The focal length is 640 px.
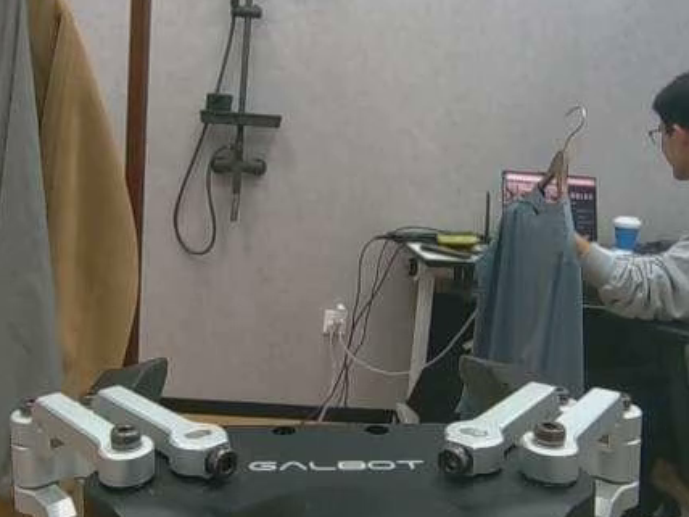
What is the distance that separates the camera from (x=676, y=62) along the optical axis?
2366 mm

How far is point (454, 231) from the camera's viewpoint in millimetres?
2387

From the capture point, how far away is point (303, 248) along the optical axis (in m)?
2.330

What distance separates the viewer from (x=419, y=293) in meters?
2.191

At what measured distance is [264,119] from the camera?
2.122m

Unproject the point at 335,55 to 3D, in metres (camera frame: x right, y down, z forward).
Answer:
(-0.033, -0.720, 2.221)

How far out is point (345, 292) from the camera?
2.380 metres

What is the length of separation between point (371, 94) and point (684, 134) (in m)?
1.046

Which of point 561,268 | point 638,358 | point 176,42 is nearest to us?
point 561,268

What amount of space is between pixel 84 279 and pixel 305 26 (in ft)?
5.218

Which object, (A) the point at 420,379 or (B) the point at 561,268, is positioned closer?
(B) the point at 561,268

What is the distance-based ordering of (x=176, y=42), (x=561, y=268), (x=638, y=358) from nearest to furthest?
(x=561, y=268), (x=638, y=358), (x=176, y=42)

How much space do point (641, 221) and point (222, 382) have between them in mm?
1676

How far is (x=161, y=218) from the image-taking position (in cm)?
224.6

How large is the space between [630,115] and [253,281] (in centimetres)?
150.4

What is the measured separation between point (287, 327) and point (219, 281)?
30.7cm

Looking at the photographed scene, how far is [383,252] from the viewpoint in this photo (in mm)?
2357

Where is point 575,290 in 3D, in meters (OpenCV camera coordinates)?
(0.419, 0.057, 1.207)

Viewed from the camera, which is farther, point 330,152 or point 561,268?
point 330,152

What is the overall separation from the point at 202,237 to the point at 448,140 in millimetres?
960

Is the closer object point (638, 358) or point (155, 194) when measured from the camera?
point (638, 358)

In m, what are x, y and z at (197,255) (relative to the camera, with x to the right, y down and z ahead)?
(-0.540, -0.012, 2.287)

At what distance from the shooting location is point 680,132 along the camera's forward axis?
1.550 meters
